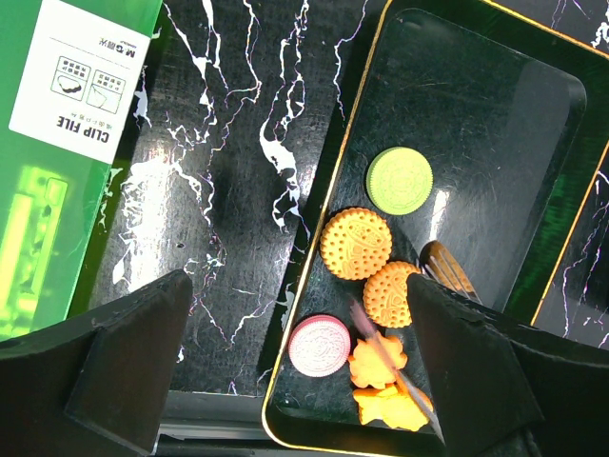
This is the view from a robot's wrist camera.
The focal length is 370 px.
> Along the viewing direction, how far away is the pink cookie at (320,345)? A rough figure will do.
I'd estimate 26 centimeters.
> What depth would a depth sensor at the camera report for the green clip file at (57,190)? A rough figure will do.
It's about 20 centimeters away.
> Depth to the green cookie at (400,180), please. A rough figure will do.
I'd say 24 centimeters.
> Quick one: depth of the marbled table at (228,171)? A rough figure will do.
23 centimeters or so.
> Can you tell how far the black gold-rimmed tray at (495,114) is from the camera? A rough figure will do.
25 centimeters.
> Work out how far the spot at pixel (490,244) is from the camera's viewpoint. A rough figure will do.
Roughly 28 centimeters.
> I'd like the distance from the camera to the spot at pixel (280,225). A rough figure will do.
That's 25 centimeters.
